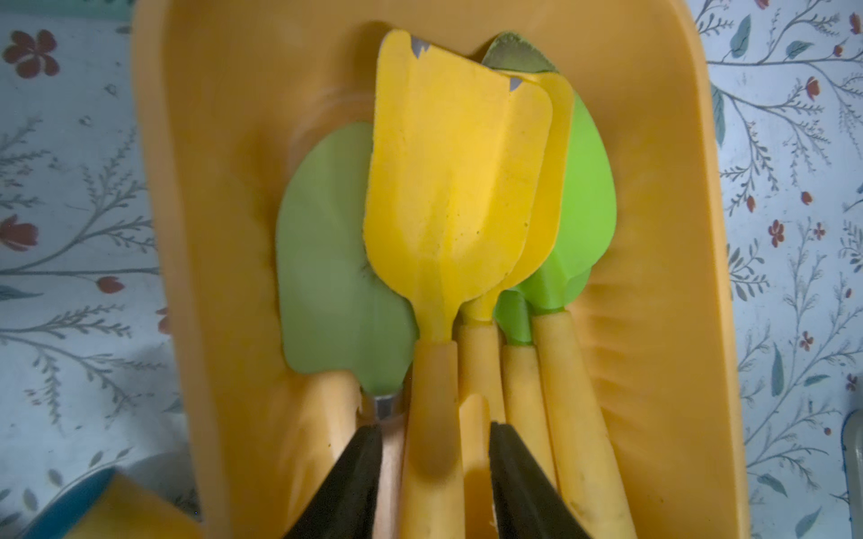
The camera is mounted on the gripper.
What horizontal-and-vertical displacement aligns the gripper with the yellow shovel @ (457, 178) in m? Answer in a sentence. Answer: It needs 0.010 m to the right and 0.066 m up.
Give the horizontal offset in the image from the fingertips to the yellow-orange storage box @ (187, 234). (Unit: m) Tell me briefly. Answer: From here, 0.052 m to the left.
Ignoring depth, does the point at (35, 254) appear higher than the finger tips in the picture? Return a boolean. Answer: True.
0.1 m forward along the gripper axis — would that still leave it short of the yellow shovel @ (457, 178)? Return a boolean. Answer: False
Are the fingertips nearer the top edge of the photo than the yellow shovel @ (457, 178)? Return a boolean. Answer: False.
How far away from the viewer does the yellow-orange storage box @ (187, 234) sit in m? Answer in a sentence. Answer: The camera is 0.065 m from the yellow-orange storage box @ (187, 234).
